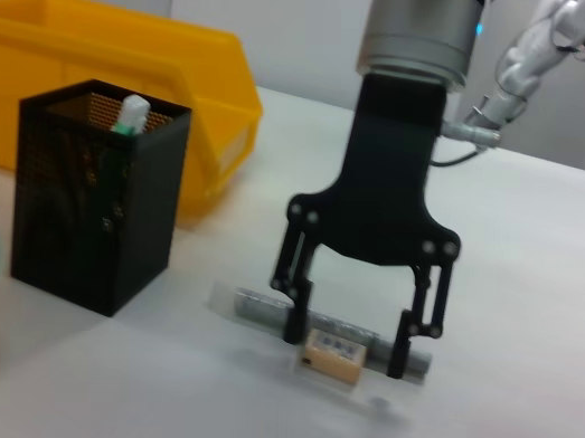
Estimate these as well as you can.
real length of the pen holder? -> 13.3 cm
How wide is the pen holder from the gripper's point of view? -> 9.5 cm
